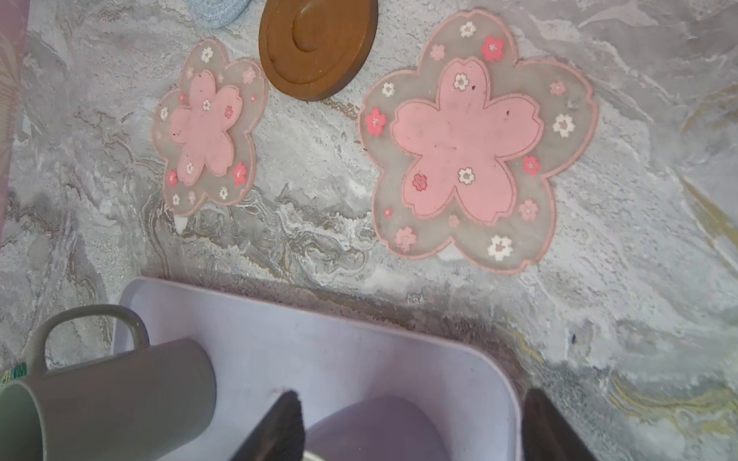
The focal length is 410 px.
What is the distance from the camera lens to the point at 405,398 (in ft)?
0.877

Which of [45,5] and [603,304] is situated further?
[45,5]

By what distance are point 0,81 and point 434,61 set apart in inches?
27.86

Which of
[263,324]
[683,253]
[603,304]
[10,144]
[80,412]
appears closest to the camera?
[683,253]

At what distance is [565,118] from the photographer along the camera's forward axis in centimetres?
21.2

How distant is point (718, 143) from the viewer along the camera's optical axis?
178mm

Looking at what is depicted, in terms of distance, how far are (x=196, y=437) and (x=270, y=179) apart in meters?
0.208

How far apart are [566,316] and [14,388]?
34.6cm

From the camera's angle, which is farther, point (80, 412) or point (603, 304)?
point (80, 412)

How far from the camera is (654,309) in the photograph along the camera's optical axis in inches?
7.69

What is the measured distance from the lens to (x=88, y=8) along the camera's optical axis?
507 millimetres

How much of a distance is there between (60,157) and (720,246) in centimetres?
64.8

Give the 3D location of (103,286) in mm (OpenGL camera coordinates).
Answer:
(-276, -51, -468)

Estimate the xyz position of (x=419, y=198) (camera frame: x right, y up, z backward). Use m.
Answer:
(0.034, 0.021, -0.263)

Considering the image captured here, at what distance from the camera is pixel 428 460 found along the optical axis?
232 millimetres

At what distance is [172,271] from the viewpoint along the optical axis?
0.406 m

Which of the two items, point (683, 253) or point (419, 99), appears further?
point (419, 99)

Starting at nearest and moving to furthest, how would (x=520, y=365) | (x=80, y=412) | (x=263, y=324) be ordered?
(x=520, y=365), (x=80, y=412), (x=263, y=324)

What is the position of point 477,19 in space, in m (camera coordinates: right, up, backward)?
(0.069, 0.125, -0.240)

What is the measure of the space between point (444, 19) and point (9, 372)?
60.9 centimetres

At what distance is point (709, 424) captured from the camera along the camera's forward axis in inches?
7.28

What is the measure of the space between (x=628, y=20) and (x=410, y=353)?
0.724 feet

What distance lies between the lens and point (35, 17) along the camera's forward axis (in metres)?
0.584
